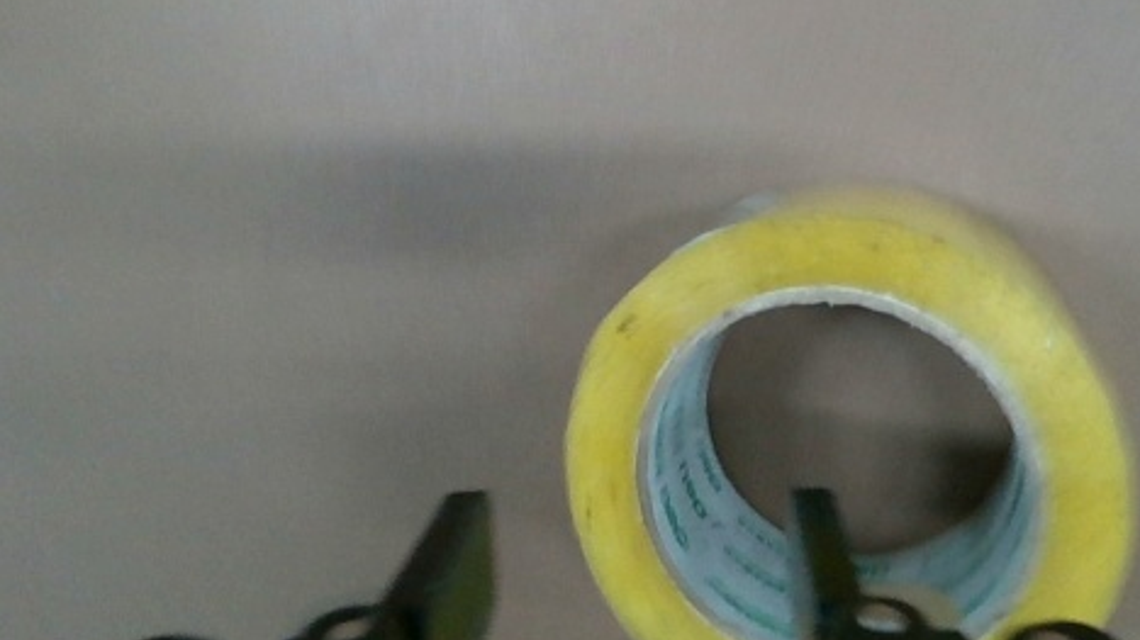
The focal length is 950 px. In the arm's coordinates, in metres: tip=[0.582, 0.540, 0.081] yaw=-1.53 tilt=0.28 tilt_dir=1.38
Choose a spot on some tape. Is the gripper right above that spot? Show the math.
Tape: at (1060, 431)
Spot straight below the gripper: (735, 416)
Offset right in the picture ≈ 0.072 m
Offset up in the picture ≈ 0.015 m
Picture right, in the arm's axes = (cos(yaw), sin(yaw)) = (cos(-1.53), sin(-1.53)) = (0.041, -0.999)
Picture up, in the arm's axes = (-sin(yaw), cos(yaw)) = (0.999, 0.041)
Move = offset right × picture right + offset up × picture up = 0.072 × (0.041, -0.999) + 0.015 × (0.999, 0.041) = (0.018, -0.071) m
Target = tip + move = (0.582, 0.540) + (0.018, -0.071) = (0.600, 0.469) m
Distance to move = √(0.018² + (-0.071)²) = 0.073 m
Lined up (within 0.02 m)? 0.073 ≥ 0.02, so no
